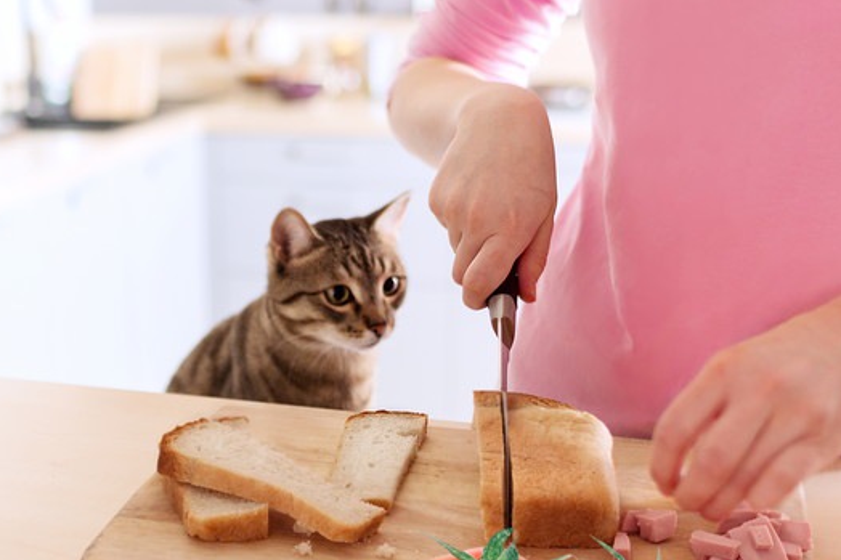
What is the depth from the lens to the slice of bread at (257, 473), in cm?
96.4
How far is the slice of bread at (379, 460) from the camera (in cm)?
106.1
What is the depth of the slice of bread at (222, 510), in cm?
93.7
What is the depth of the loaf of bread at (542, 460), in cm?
93.7
